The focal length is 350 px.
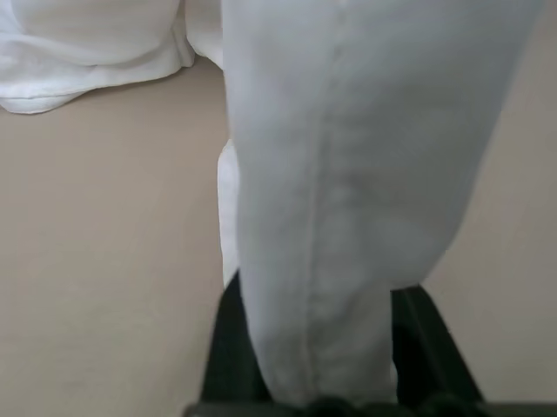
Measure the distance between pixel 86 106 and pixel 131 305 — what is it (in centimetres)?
12.6

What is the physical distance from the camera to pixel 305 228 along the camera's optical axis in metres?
0.066

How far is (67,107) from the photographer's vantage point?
7.63 inches

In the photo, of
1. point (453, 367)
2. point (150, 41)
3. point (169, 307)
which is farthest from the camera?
point (150, 41)

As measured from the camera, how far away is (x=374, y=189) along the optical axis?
70 mm

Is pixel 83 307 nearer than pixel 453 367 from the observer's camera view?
No

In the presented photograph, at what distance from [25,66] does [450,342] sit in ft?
0.836

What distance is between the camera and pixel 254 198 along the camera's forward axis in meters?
0.069

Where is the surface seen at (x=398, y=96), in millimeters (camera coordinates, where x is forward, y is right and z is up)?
(63, 23, 21)

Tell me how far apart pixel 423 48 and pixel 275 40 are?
27 mm

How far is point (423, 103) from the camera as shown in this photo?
0.066 meters

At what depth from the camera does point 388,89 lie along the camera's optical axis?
0.062 metres

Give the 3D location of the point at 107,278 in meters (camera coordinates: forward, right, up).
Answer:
(0.134, -0.066, -0.027)

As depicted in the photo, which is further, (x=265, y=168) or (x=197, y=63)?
(x=197, y=63)

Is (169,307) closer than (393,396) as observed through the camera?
No

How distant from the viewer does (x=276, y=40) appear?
0.065 m

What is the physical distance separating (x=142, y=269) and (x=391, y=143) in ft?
0.350

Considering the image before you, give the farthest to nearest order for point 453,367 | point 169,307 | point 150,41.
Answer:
point 150,41 → point 169,307 → point 453,367

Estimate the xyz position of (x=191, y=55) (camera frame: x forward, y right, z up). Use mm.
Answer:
(202, -50, 92)

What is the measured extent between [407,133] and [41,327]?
0.459 ft

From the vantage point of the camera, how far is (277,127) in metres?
0.064

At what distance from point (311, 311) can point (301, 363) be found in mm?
11

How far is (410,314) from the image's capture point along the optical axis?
7.1 cm
